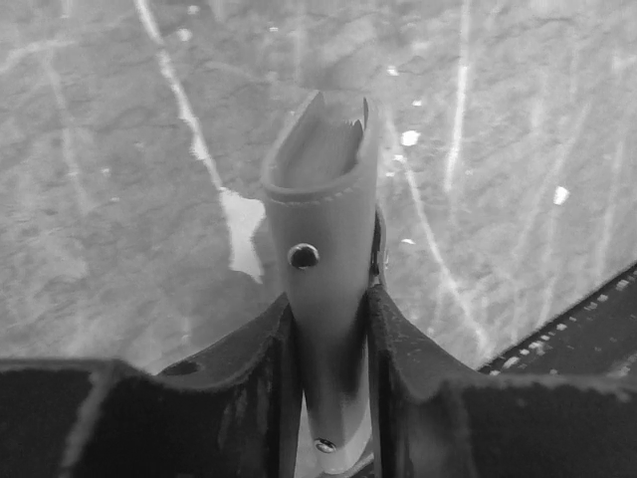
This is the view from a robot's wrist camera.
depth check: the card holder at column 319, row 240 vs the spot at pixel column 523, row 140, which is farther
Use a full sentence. Given the card holder at column 319, row 240 and the spot at pixel column 523, row 140, the farther one from the lens is the spot at pixel column 523, row 140.
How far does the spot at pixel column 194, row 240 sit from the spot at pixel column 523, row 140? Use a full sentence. The 3D distance between the spot at pixel column 523, row 140 and the spot at pixel column 194, row 240 comes to 166 mm.
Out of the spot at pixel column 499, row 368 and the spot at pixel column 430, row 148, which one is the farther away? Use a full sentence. Looking at the spot at pixel column 499, row 368 and the spot at pixel column 430, row 148, the one further back is the spot at pixel column 499, row 368.
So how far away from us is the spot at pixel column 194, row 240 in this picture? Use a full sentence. Along the camera's viewing axis, the spot at pixel column 194, row 240 is 162 mm out.
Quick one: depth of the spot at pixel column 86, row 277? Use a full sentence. The photo places the spot at pixel column 86, row 277 at a depth of 151 mm.
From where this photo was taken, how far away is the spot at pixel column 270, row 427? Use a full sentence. Looking through the camera, the spot at pixel column 270, row 427 is about 83 mm away.
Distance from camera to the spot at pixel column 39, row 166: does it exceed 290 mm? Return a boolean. false
